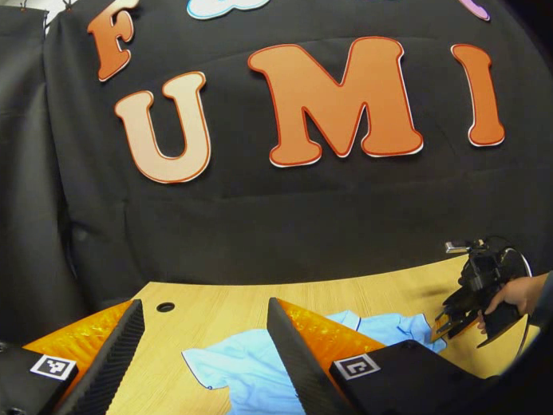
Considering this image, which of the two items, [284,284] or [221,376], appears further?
[284,284]

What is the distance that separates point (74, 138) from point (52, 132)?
131mm

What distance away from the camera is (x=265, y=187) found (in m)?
0.635

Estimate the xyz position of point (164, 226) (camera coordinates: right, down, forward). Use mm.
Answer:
(-336, 69, 719)

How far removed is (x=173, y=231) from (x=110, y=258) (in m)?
0.302

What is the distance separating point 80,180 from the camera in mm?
687

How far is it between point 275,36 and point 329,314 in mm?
791

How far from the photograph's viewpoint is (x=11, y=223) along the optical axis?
19.21 inches

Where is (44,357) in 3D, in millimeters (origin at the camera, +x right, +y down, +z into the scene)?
(-81, 72, 50)

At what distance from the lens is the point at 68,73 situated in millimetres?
611

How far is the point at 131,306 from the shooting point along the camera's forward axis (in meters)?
0.127

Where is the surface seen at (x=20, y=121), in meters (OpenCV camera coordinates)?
(-0.883, -0.352, 0.508)

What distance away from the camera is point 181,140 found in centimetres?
62.1

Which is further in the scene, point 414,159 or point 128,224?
point 128,224

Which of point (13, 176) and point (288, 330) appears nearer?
point (288, 330)

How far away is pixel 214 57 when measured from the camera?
0.531 m

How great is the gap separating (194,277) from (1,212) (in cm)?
72.0

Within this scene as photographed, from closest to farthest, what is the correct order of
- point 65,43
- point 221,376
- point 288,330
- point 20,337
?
point 288,330 → point 221,376 → point 20,337 → point 65,43

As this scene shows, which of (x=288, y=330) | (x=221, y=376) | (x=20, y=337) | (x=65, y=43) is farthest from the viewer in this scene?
(x=65, y=43)

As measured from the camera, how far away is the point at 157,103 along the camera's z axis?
0.594 metres

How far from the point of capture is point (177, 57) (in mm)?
547

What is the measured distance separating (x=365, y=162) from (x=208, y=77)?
1.471ft

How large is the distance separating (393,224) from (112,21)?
3.860 ft
